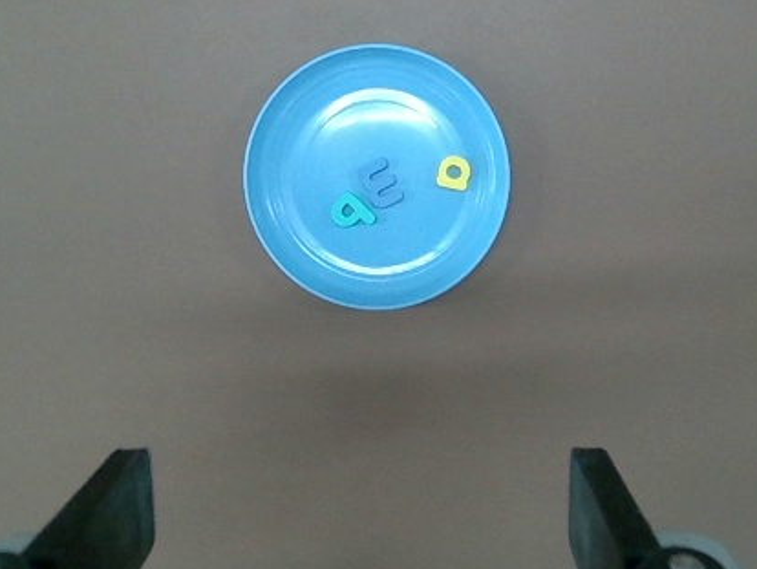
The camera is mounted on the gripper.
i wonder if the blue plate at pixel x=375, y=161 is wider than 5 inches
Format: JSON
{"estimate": true}
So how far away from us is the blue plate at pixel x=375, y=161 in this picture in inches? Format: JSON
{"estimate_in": 21.4}
